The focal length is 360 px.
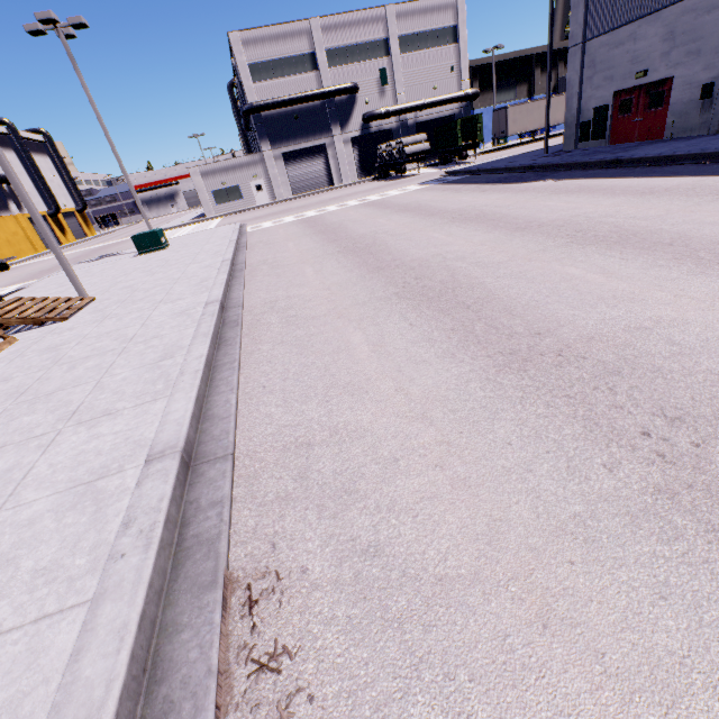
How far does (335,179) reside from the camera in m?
42.1

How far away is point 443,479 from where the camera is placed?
2795 mm

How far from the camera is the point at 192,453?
359 centimetres

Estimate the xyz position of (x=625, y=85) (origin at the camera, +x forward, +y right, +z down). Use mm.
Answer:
(17500, 12934, -13316)

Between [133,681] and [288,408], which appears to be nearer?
[133,681]

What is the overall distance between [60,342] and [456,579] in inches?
348

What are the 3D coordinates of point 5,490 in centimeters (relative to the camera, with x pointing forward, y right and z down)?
(338, -334, 123)

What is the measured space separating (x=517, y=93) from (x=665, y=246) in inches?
2477

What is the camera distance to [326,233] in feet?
47.8

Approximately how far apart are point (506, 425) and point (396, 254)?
689cm

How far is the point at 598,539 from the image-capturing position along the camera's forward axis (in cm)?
217

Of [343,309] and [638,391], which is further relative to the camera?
[343,309]

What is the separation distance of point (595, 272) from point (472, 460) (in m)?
4.49

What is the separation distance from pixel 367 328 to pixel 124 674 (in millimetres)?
4475

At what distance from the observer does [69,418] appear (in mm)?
4395

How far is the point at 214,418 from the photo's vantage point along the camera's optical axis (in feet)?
13.4

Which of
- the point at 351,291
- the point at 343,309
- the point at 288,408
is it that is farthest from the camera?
the point at 351,291

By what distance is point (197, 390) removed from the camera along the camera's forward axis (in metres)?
4.34

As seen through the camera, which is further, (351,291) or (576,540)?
(351,291)

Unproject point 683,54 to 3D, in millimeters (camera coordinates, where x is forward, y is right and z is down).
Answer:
(14984, 13509, -12713)

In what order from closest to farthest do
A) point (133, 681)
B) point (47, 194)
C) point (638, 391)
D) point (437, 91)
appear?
1. point (133, 681)
2. point (638, 391)
3. point (437, 91)
4. point (47, 194)

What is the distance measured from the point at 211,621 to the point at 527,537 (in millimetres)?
1996

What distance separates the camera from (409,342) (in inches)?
193
